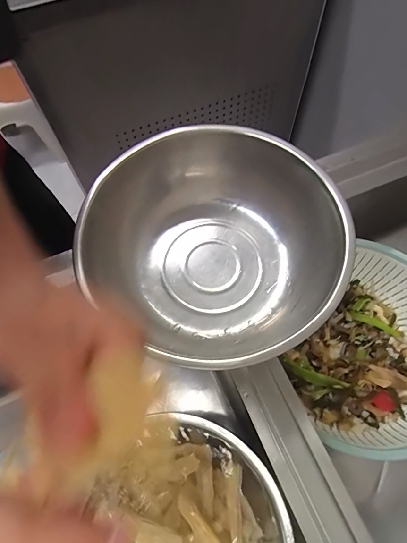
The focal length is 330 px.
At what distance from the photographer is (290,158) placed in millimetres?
346

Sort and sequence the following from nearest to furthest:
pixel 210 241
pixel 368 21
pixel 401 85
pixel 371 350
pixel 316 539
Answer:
1. pixel 316 539
2. pixel 210 241
3. pixel 371 350
4. pixel 368 21
5. pixel 401 85

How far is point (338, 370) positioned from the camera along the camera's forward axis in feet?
1.619

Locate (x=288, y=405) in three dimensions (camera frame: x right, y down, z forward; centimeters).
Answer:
(8.2, 12.9, 31.9)

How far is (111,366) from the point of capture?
12.8 centimetres

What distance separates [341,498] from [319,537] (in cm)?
3.5

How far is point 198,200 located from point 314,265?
150 mm

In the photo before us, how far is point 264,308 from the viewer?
0.361 m

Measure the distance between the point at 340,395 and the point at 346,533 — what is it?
228 mm

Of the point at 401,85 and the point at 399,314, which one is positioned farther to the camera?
the point at 401,85

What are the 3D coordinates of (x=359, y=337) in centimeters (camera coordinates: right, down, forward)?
(24.4, 10.3, 51.7)

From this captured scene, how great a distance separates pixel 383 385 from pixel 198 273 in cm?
32.9

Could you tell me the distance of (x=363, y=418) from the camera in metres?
0.456

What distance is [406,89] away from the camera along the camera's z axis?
946mm

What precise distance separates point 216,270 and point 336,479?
22.8 cm

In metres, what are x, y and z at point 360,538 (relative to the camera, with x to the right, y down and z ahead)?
(0.129, 0.219, 0.271)

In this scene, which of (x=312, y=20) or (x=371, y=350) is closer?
(x=371, y=350)

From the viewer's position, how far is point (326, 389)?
0.477 metres

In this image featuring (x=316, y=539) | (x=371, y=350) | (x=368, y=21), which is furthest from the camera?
(x=368, y=21)

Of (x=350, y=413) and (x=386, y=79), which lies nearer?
(x=350, y=413)

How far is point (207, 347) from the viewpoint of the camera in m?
0.274

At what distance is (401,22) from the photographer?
2.281ft
